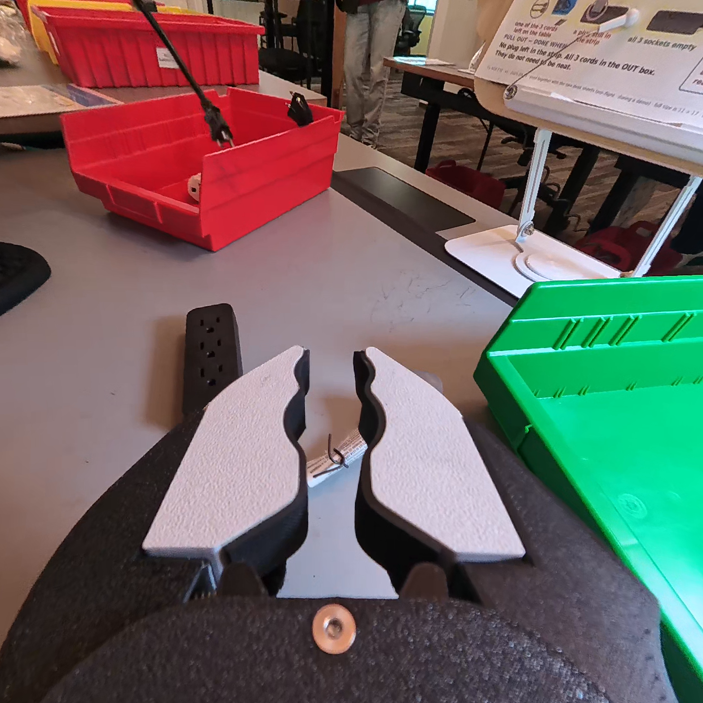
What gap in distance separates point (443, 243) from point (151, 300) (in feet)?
1.177

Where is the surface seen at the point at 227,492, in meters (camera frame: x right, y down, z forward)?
(-0.025, 0.029, 0.071)

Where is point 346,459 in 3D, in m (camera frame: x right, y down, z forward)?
(-0.004, 0.066, 0.215)

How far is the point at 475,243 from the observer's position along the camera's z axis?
1.618 ft

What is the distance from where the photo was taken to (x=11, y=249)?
0.351 m

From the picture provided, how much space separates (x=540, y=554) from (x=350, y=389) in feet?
0.749

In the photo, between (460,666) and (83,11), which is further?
(83,11)

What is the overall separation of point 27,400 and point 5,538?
0.339 feet

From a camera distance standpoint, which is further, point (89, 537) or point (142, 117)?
point (142, 117)

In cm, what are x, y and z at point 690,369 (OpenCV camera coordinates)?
(28.0, 1.7, 31.5)

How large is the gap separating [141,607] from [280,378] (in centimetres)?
6.5

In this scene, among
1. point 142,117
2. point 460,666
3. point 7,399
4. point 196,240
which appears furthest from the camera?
point 142,117

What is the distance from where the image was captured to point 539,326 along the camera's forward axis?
0.817ft

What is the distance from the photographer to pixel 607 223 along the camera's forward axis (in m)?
1.756

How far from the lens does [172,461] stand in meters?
0.077

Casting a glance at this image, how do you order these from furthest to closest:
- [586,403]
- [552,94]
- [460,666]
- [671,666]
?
1. [552,94]
2. [586,403]
3. [671,666]
4. [460,666]

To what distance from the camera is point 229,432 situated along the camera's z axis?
3.40 inches

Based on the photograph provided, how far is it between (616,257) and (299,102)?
150.6 centimetres

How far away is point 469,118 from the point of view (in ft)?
15.143

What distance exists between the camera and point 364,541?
0.245 ft

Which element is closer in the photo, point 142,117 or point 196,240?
point 196,240

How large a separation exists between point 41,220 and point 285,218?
29.8 centimetres

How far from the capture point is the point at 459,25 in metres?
4.432
